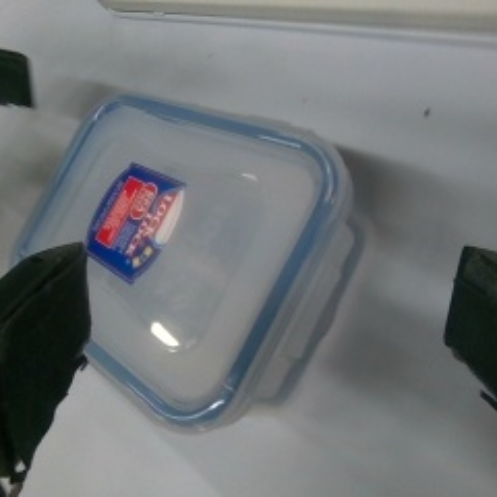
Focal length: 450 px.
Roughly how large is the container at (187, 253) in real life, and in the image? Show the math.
Real size ~ 12.1 cm
Edges: (56, 178), (324, 327)
Size in pixels = sqrt((324 - 56)**2 + (327 - 178)**2) = 307 px
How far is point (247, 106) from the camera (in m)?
0.21
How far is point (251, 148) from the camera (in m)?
0.14
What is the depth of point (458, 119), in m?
0.16
